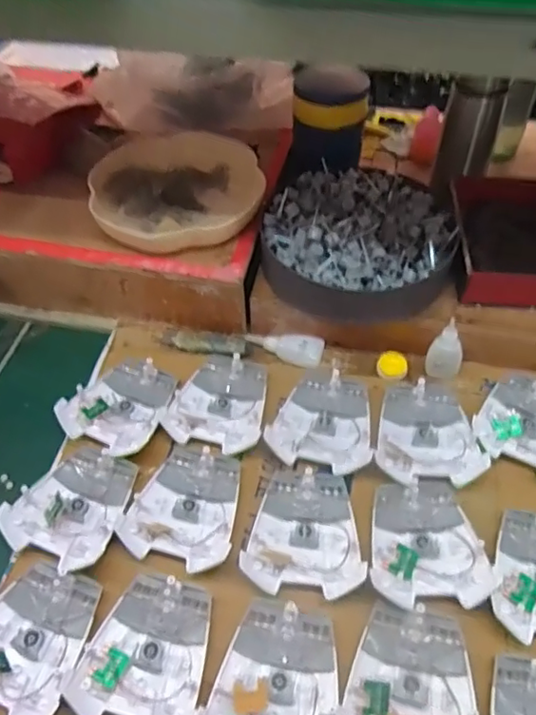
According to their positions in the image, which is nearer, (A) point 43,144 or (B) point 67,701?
(B) point 67,701

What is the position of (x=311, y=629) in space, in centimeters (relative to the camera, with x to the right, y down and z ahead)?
(3.4, 21.6, 45.0)

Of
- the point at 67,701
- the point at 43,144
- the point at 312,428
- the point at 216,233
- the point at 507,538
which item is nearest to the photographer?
the point at 67,701

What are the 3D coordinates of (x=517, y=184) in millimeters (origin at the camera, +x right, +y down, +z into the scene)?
(296, -205, 674)

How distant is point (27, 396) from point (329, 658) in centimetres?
40.4

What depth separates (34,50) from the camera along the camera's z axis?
43.61 inches

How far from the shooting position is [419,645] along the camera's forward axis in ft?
1.45

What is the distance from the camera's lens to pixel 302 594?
0.47m

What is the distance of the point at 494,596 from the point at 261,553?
7.43 inches

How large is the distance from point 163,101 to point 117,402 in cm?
43.1

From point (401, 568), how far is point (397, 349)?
0.24m

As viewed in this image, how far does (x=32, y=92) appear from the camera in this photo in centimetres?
73.1

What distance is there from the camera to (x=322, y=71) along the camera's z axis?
2.172ft

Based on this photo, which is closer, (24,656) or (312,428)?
(24,656)

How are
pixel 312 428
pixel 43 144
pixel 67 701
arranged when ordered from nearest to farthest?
pixel 67 701 → pixel 312 428 → pixel 43 144

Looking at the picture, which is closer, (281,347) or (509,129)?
(281,347)

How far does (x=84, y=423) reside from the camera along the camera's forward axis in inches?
22.41

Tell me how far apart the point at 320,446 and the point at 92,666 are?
0.27 meters

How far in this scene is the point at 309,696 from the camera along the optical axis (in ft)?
1.40

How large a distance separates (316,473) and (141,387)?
20.4 cm

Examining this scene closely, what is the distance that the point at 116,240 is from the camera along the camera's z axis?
634 millimetres

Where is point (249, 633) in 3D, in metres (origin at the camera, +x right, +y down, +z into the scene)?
(-0.015, 0.218, 0.449)

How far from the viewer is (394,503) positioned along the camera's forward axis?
51.2cm
